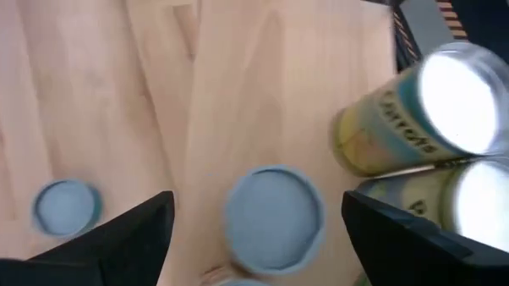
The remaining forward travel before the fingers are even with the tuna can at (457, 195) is 1.3 in.
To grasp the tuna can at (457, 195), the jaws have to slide right.
